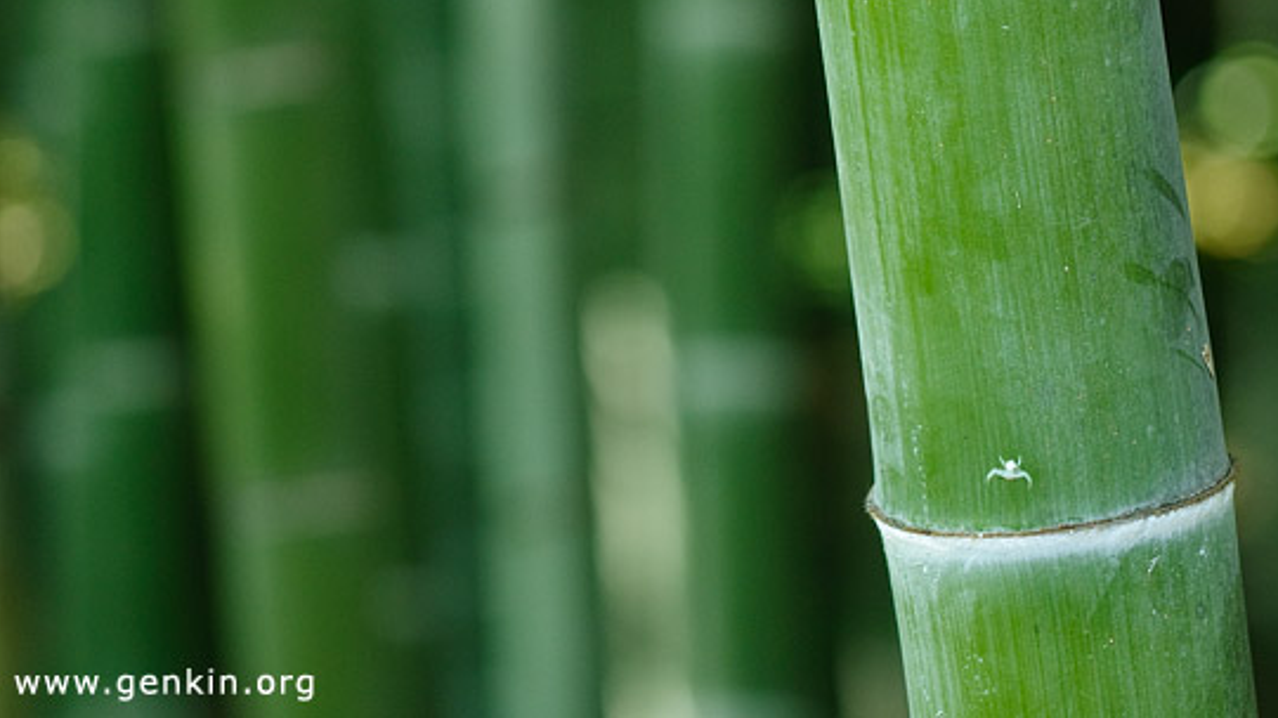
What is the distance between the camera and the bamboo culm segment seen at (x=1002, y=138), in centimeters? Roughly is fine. around 91 cm
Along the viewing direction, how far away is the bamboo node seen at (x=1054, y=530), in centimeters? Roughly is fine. around 93 cm
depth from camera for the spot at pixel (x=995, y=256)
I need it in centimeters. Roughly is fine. around 91 cm
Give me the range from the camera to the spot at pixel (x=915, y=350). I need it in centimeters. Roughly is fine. around 93 cm
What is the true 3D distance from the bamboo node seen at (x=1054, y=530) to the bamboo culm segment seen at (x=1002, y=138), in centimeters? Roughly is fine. around 12 cm
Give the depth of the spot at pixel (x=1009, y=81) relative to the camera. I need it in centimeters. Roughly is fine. around 90 cm
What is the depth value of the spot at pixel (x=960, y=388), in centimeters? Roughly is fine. around 93 cm
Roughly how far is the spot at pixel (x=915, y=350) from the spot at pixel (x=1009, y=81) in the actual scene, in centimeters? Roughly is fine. around 9 cm
